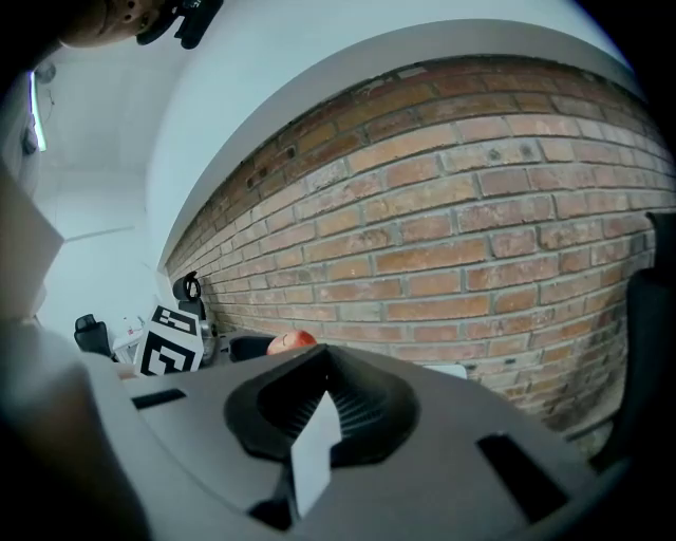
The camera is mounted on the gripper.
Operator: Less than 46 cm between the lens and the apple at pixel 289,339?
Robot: yes
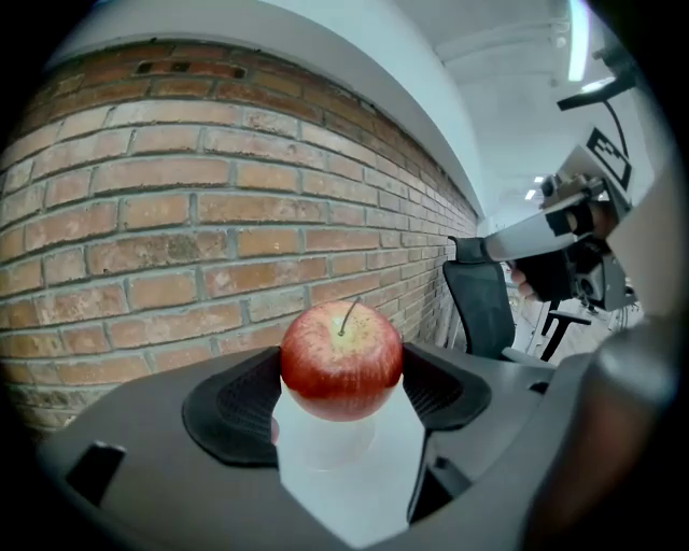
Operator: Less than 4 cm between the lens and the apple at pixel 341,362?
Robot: no
